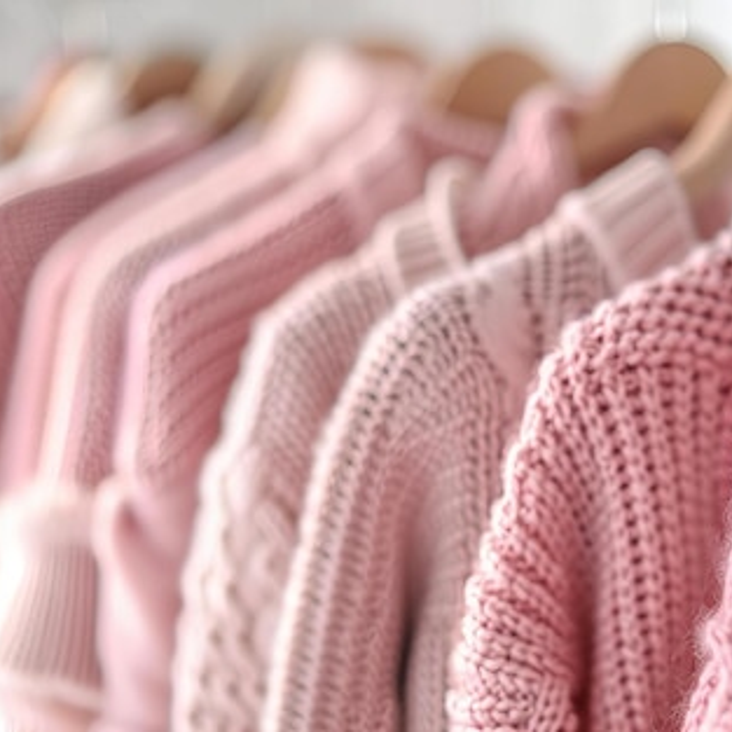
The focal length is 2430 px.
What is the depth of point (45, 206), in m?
2.343
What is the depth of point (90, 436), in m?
2.147
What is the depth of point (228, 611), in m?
1.877
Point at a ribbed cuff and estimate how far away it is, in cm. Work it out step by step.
Location: (33, 609)
Edges: (17, 707), (52, 487)
Span in pixels = √((52 − 17)² + (707 − 487)²) = 223 px
Real span ≈ 19.3 cm
Distance = focal length × real span ÷ span in pixels = 2430 × 19.3 ÷ 223 = 210.3 cm
